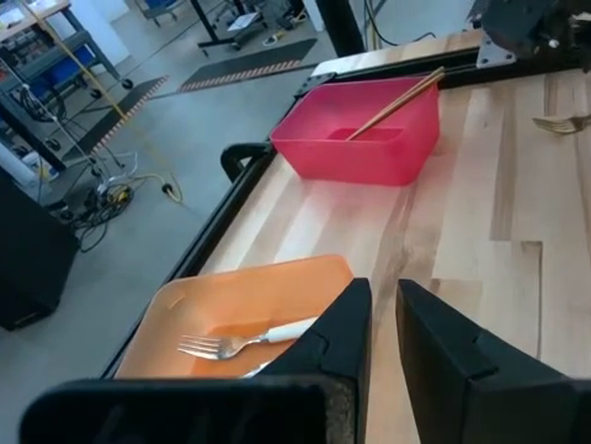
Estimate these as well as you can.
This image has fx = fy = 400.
Q: How far to the side of the end effector does the gold fork at pixel (563, 125) lie? Measure in millimetres. No need to be exact.
A: 218 mm right
Q: How far to the side of the end effector does the silver fork at pixel (208, 347) lie? Measure in millimetres. No need to be exact.
A: 138 mm left
Q: Is the silver fork at pixel (208, 347) still farther away than 120 mm along the line the tool tip is pointing?
A: yes
